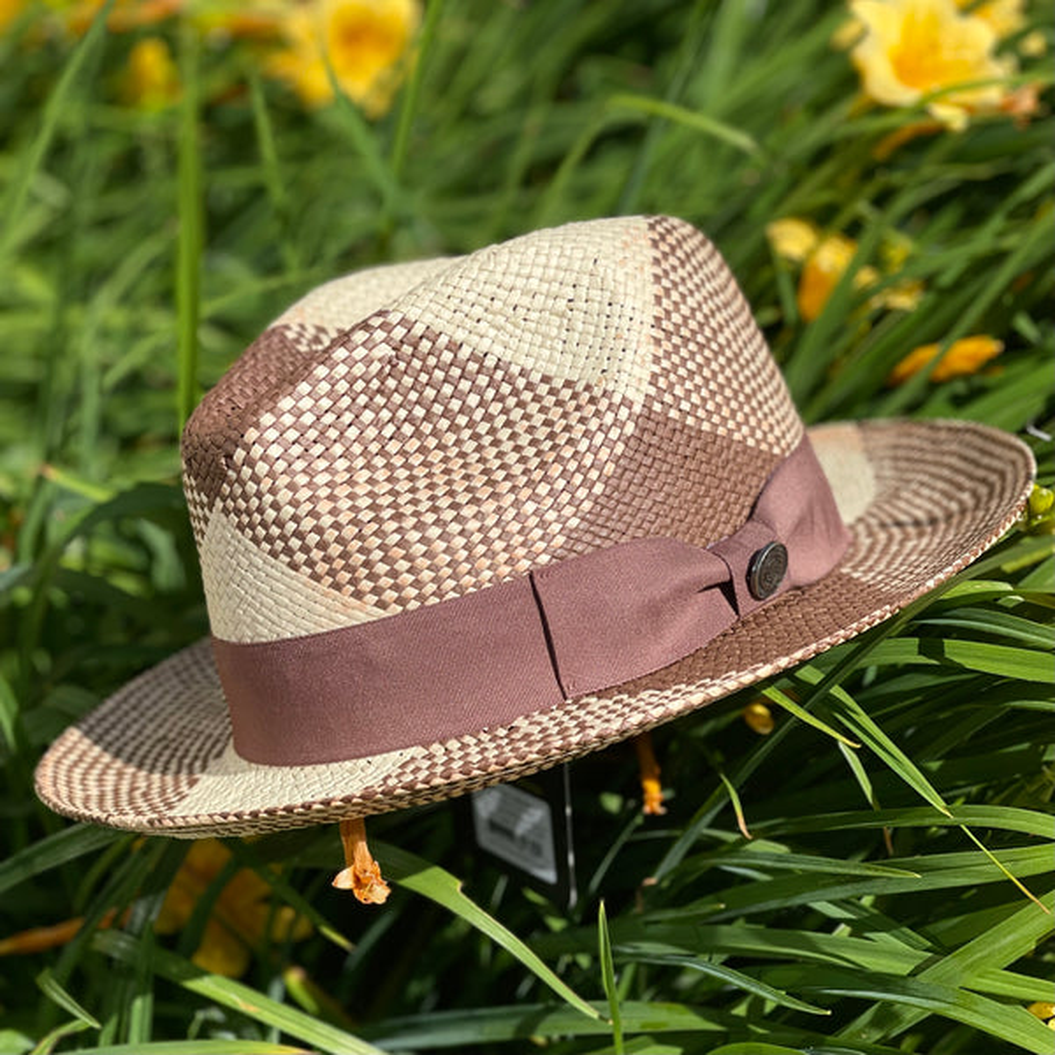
Question: Estimate the distance from the camera to the spot at pixel (735,625).
a) 362 centimeters b) 108 centimeters c) 59 centimeters d) 198 centimeters
Answer: c) 59 centimeters

Question: what is distance of the white tag with text to the camera
a) 65 centimeters b) 34 centimeters c) 124 centimeters
Answer: a) 65 centimeters

Question: What depth does the camera see the fedora hat located at (509,533) at?
a) 57 centimeters b) 15 centimeters c) 29 centimeters
Answer: a) 57 centimeters

Question: More than 36 centimeters between the camera and the hat brim?
a) Yes b) No
Answer: a) Yes

Question: how about the brown grosgrain hatband, is it farther than 42 centimeters from the camera
a) Yes b) No
Answer: a) Yes

Question: Tell me the distance from the viewpoint to the spot at pixel (129,776).
a) 191 centimeters b) 109 centimeters c) 335 centimeters d) 62 centimeters
Answer: d) 62 centimeters

